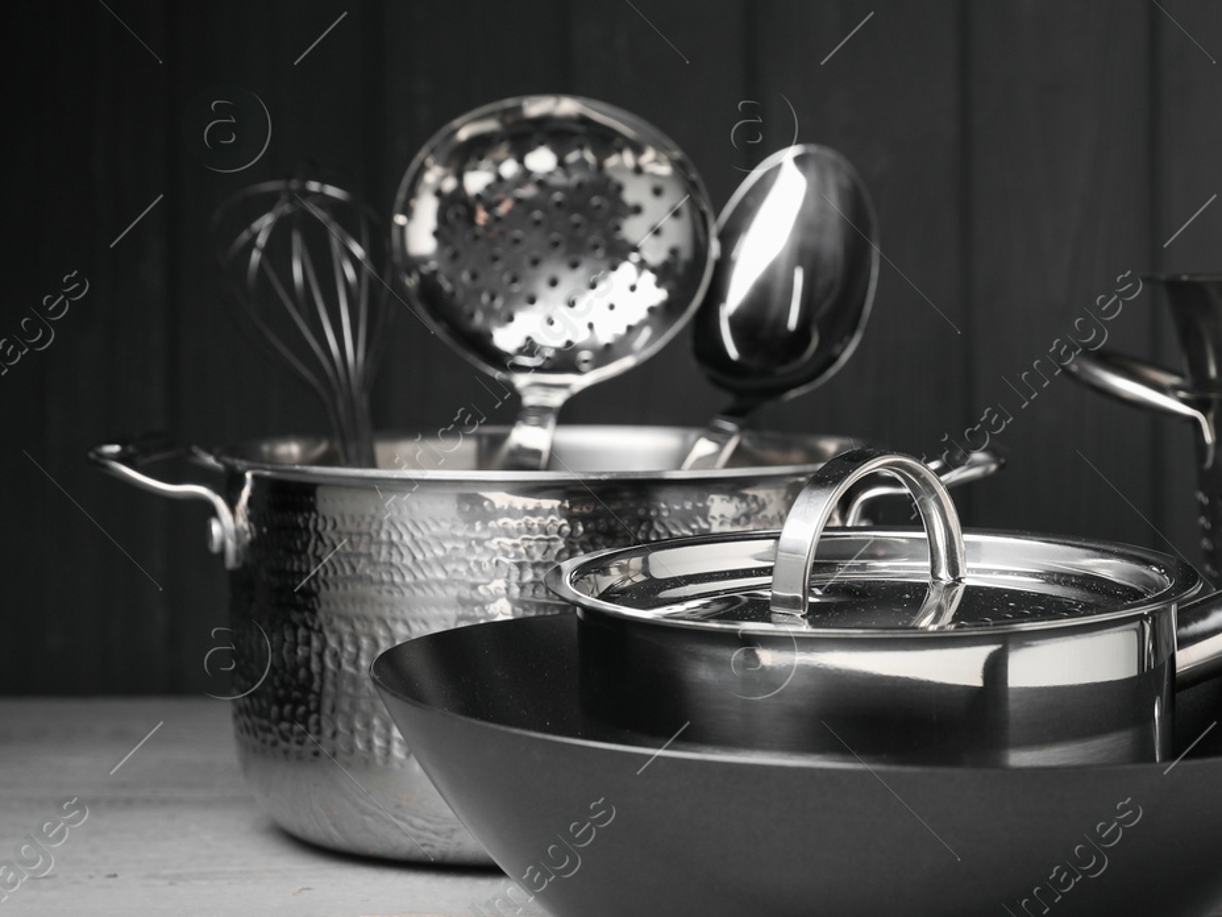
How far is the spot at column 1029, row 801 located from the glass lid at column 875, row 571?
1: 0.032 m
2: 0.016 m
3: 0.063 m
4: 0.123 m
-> 4: 0.123 m
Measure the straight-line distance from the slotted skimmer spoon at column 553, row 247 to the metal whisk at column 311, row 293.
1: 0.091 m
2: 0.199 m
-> 2: 0.199 m
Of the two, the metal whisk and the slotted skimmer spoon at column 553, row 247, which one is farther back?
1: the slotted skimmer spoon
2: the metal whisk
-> 2: the metal whisk
